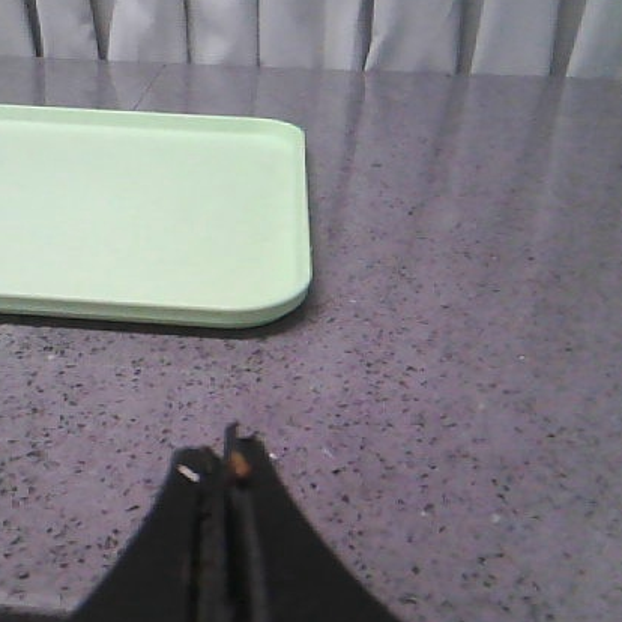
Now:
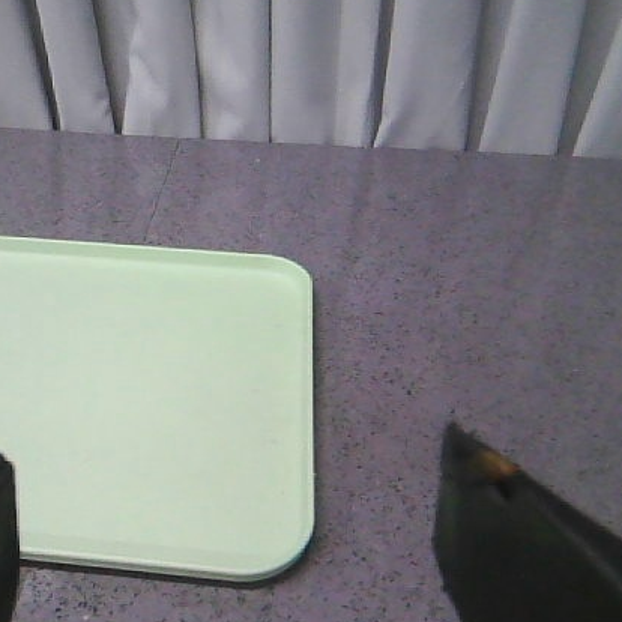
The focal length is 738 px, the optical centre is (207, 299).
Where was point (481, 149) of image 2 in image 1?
[474, 71]
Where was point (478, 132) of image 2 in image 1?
[470, 51]
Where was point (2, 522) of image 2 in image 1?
on the gripper
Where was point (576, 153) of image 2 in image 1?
[569, 74]
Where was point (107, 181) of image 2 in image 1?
[90, 87]
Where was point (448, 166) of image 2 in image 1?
[441, 81]
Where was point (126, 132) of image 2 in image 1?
[111, 58]
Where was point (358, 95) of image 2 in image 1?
[347, 15]
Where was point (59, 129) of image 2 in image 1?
[42, 56]
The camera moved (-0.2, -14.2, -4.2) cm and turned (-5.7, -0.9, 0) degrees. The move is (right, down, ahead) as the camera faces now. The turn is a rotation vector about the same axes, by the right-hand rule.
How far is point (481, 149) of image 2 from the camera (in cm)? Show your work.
In image 1: (474, 71)
Lens distortion: small
With the camera's turn undone = (474, 71) rotated by (5.7, 0.9, 0) degrees = (497, -14)
Disparity in y = -14 - 149 = -163 px
Pixels from centre = -14 - 299 = -313 px
Depth = (focal length * move down - pixels from centre * move ahead) / disparity = (738 * (-14.2) - (-313) * (-4.2)) / (-163) = (-10479.6 - 1314.6) / (-163) = -11794.2 / (-163) = 72.4 cm
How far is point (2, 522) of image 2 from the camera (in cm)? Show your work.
In image 1: it moves with the camera, so can't triangulate
Estimated depth: about 10.9 cm
